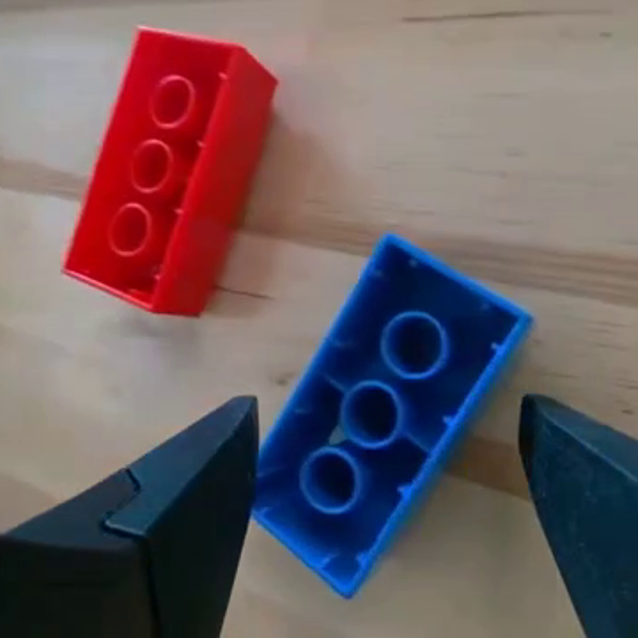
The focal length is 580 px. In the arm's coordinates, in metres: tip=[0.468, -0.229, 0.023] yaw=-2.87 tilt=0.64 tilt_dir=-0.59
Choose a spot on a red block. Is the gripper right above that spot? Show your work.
Red block: at (171, 169)
Going straight down, the gripper lands at: (398, 416)
Error right in the picture ≈ -0.053 m
Error up in the picture ≈ 0.055 m
Picture right, in the arm's axes = (cos(yaw), sin(yaw)) = (cos(-2.87), sin(-2.87)) = (-0.963, -0.268)
Picture up, in the arm's axes = (-sin(yaw), cos(yaw)) = (0.268, -0.963)
Move = error right * picture right + error up * picture up = -0.053 * (-0.963, -0.268) + 0.055 * (0.268, -0.963) = (0.066, -0.039) m
Goal = tip + move = (0.468, -0.229) + (0.066, -0.039) = (0.534, -0.268) m
Length of the move = sqrt(0.066^2 + (-0.039)^2) = 0.077 m
Lined up (within 0.02 m)? 0.077 >= 0.02, so no
